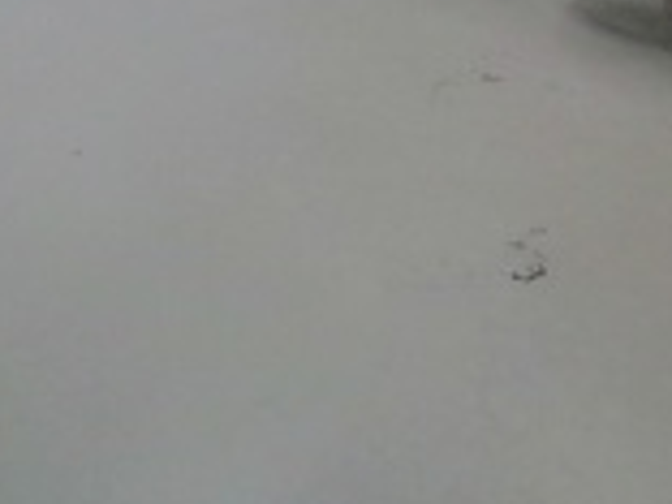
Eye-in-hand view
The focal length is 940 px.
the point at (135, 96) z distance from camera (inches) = 12
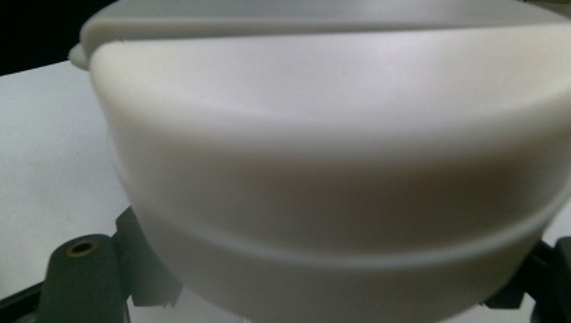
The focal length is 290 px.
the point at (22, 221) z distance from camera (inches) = 7
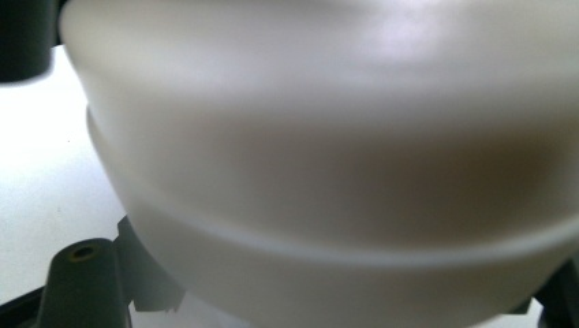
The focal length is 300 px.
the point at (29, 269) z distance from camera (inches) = 5
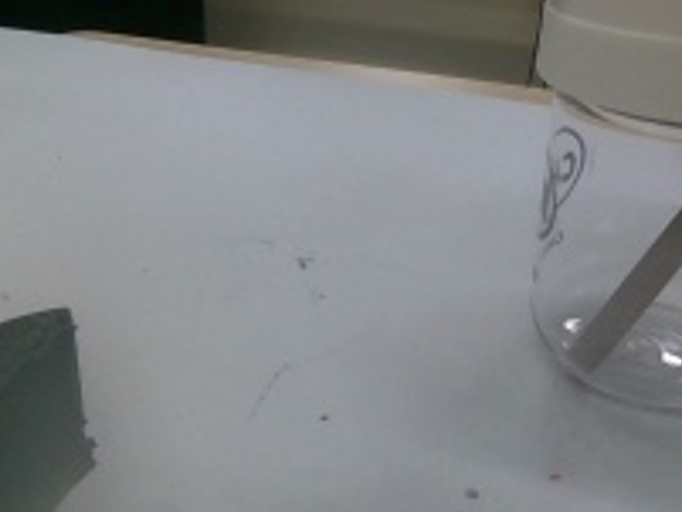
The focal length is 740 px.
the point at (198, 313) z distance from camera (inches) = 10
